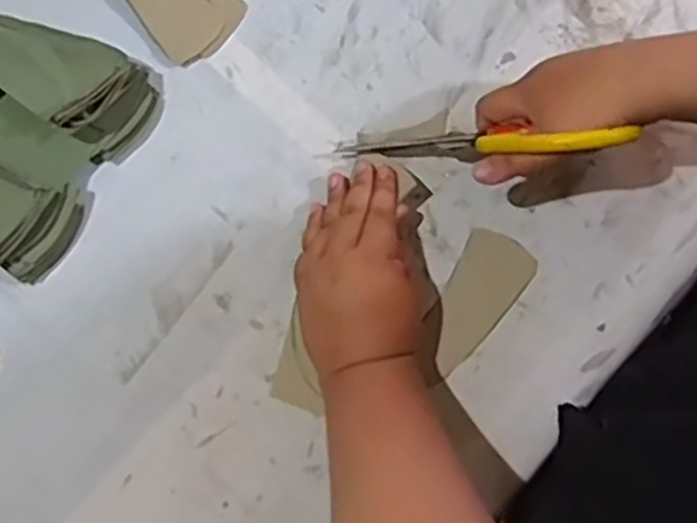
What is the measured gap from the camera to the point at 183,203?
0.57 metres

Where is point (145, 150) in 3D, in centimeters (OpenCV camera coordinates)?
(-15.2, -8.6, 57.9)

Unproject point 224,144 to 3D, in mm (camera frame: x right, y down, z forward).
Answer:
(-93, -90, 576)

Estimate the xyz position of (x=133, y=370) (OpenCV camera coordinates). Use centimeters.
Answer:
(-15.1, 7.3, 57.1)

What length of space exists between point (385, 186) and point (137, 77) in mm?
203

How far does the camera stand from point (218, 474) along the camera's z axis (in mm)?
565

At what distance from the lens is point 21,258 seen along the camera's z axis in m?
0.56

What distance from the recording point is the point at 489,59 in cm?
57.0

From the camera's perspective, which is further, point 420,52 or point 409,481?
point 420,52

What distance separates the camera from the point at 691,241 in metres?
0.55

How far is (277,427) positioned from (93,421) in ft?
0.42

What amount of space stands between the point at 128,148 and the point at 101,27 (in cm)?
9.9

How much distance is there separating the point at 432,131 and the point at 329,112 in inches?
3.16

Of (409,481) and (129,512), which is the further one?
(129,512)

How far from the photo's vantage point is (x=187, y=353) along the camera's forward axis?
0.57 m

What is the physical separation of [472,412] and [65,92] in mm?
369

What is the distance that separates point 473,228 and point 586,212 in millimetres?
84

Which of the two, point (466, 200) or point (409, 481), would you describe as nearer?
point (409, 481)

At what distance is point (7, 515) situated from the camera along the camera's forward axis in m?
0.58

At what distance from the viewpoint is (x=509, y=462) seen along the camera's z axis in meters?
0.55

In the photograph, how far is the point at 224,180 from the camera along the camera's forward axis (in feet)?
1.89
